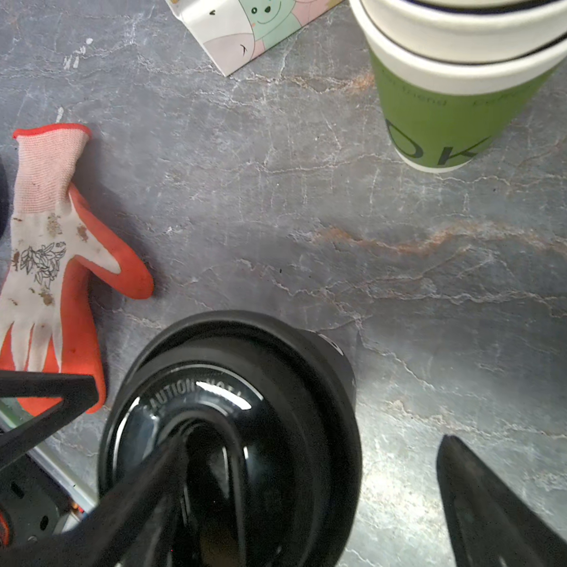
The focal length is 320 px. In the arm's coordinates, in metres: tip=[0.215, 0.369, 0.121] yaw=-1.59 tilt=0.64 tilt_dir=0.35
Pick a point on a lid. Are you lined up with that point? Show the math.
Lid: pixel (235, 416)
Going straight down, the gripper lands at: (352, 386)
Error right in the picture ≈ -0.016 m
Error up in the picture ≈ 0.015 m, ignoring height (the point only appears below the landing spot because of the viewpoint)
Picture right, in the arm's axes = (cos(yaw), sin(yaw)) = (cos(-1.59), sin(-1.59)) = (-0.019, -1.000)
Picture up, in the arm's axes = (-sin(yaw), cos(yaw)) = (1.000, -0.019)
Move = error right × picture right + error up × picture up = -0.016 × (-0.019, -1.000) + 0.015 × (1.000, -0.019) = (0.015, 0.016) m
New position = tip + move = (0.215, 0.369) + (0.015, 0.016) = (0.230, 0.385) m
Length of the move = √(0.015² + 0.016²) = 0.022 m
Lined up (within 0.02 m)? 0.022 ≥ 0.02, so no
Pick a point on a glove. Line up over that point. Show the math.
Glove: pixel (48, 275)
Going straight down, the gripper lands at: (352, 386)
Error right in the picture ≈ -0.232 m
Error up in the picture ≈ 0.068 m
Picture right, in the arm's axes = (cos(yaw), sin(yaw)) = (cos(-1.59), sin(-1.59)) = (-0.019, -1.000)
Picture up, in the arm's axes = (-sin(yaw), cos(yaw)) = (1.000, -0.019)
Move = error right × picture right + error up × picture up = -0.232 × (-0.019, -1.000) + 0.068 × (1.000, -0.019) = (0.072, 0.231) m
New position = tip + move = (0.215, 0.369) + (0.072, 0.231) = (0.287, 0.600) m
Length of the move = √(0.072² + 0.231²) = 0.242 m
Already lined up (within 0.02 m)? 0.242 ≥ 0.02, so no
